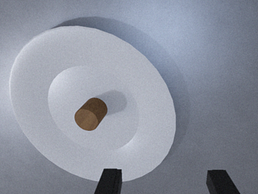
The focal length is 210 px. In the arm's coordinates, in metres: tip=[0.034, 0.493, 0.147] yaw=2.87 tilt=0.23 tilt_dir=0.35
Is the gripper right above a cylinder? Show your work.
Cylinder: pixel (90, 114)
Going straight down, the gripper lands at: (179, 79)
Offset right in the image: about -0.109 m
Offset up in the image: about -0.043 m
Image right, in the arm's axes = (cos(yaw), sin(yaw)) = (cos(2.87), sin(2.87)) = (-0.963, 0.268)
Image up, in the arm's axes = (-sin(yaw), cos(yaw)) = (-0.268, -0.963)
Move = offset right * image right + offset up * image up = -0.109 * (-0.963, 0.268) + (-0.043) * (-0.268, -0.963) = (0.116, 0.012) m
Target = tip + move = (0.034, 0.493) + (0.116, 0.012) = (0.150, 0.505) m
Distance to move = sqrt(0.116^2 + 0.012^2) = 0.117 m
Lined up (within 0.02 m)? 0.117 >= 0.02, so no
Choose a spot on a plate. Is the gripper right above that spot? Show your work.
Plate: pixel (81, 76)
Going straight down, the gripper lands at: (179, 79)
Offset right in the image: about -0.135 m
Offset up in the image: about -0.007 m
Image right, in the arm's axes = (cos(yaw), sin(yaw)) = (cos(2.87), sin(2.87)) = (-0.963, 0.268)
Image up, in the arm's axes = (-sin(yaw), cos(yaw)) = (-0.268, -0.963)
Move = offset right * image right + offset up * image up = -0.135 * (-0.963, 0.268) + (-0.007) * (-0.268, -0.963) = (0.132, -0.029) m
Target = tip + move = (0.034, 0.493) + (0.132, -0.029) = (0.166, 0.464) m
Distance to move = sqrt(0.132^2 + (-0.029)^2) = 0.135 m
Lined up (within 0.02 m)? 0.135 >= 0.02, so no
